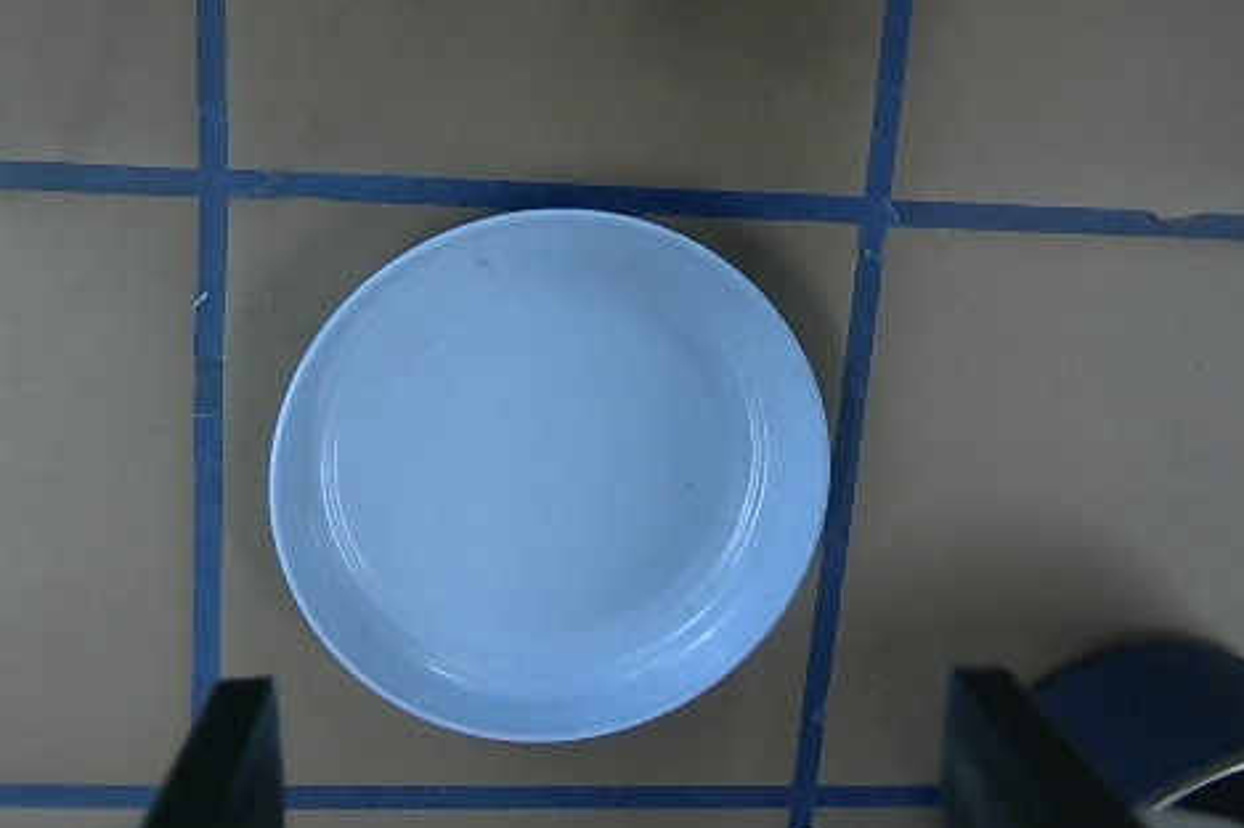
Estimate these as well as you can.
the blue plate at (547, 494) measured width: 19.9 cm
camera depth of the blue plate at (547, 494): 46.3 cm
